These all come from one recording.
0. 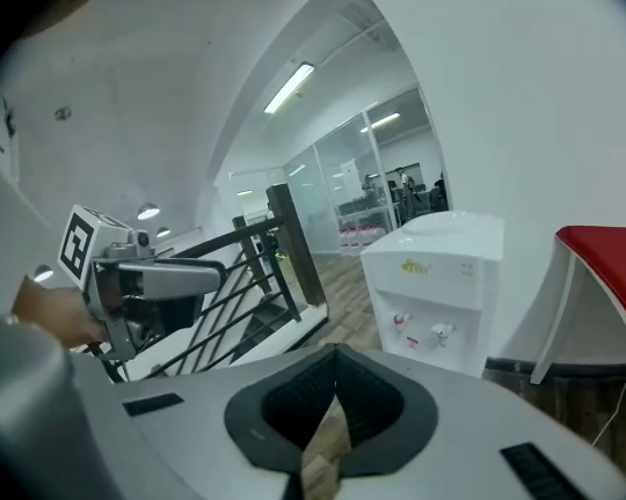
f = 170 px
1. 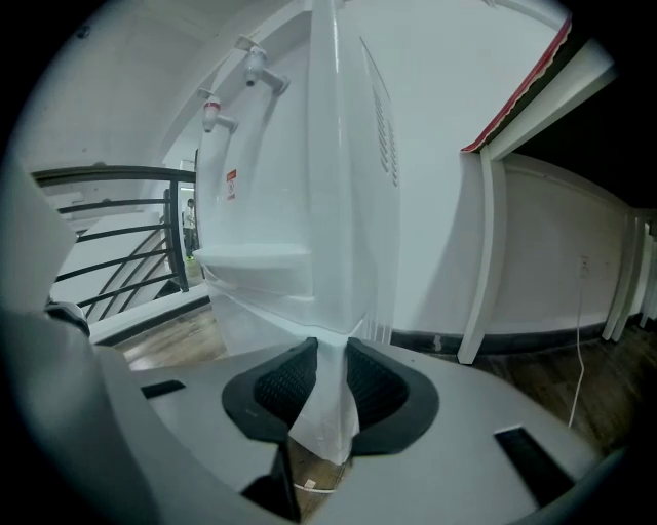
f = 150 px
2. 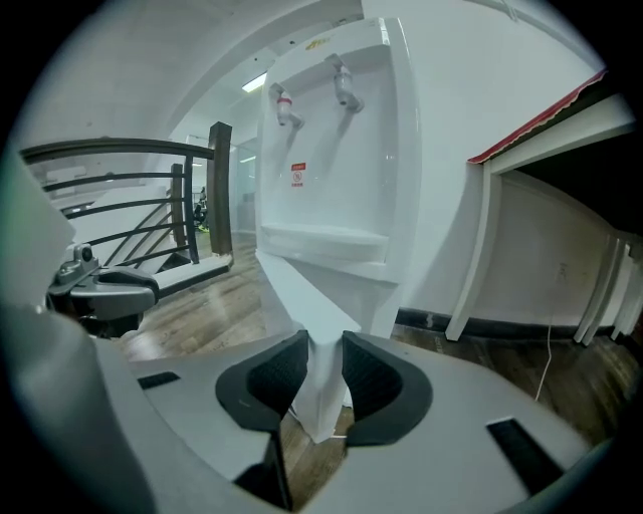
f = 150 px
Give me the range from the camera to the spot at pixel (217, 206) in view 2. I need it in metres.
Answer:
1.08 m
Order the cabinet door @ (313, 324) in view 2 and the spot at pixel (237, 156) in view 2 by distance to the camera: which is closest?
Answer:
the cabinet door @ (313, 324) in view 2
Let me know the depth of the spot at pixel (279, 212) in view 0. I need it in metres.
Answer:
1.42 m
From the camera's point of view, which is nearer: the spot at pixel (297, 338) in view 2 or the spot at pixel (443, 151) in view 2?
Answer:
the spot at pixel (297, 338) in view 2
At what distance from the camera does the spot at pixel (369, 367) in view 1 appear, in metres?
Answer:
0.08 m
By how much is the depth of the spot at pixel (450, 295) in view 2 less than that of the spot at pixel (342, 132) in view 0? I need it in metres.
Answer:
2.16 m
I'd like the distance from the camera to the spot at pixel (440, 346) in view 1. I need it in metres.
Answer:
0.48 m
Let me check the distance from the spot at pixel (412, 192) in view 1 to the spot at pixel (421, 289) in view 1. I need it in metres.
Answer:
0.32 m
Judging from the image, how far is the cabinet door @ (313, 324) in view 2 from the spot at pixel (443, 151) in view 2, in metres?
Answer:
0.69 m
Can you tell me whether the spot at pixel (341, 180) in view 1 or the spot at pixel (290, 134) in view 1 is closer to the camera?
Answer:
the spot at pixel (341, 180) in view 1
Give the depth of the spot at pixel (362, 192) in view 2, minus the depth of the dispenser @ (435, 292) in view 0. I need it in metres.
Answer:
-0.06 m
